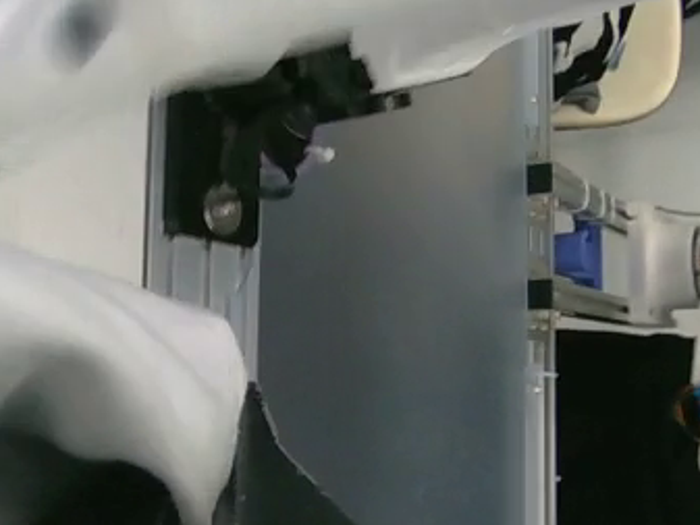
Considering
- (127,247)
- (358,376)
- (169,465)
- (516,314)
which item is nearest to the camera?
(169,465)

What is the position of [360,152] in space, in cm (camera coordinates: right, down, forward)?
(0.6, -7.9, 60.0)

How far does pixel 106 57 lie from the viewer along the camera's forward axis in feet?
0.360

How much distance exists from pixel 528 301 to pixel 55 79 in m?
0.774

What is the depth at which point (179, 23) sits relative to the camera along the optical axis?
0.356 ft

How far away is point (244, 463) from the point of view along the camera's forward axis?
99 millimetres

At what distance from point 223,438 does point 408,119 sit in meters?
0.575

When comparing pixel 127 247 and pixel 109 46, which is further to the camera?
pixel 127 247

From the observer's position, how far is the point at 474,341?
2.424 ft

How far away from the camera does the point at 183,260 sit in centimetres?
44.1

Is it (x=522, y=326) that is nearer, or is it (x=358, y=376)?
(x=358, y=376)

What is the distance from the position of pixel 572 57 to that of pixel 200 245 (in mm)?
988

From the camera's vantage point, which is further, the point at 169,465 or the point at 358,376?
the point at 358,376

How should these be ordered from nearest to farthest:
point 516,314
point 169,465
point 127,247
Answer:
point 169,465 < point 127,247 < point 516,314

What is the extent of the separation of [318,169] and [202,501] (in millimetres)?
477

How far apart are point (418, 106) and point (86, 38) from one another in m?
0.583

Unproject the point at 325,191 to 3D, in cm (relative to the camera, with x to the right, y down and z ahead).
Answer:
(-1.8, -4.7, 55.9)

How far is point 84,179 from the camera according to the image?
0.388 m

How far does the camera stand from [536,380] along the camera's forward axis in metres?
0.856

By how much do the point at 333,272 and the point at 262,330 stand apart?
8.6 cm

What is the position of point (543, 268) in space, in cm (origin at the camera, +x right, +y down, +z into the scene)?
(19.3, 0.7, 85.6)

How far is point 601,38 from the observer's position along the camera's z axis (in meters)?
1.323

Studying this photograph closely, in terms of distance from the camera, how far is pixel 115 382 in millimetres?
97
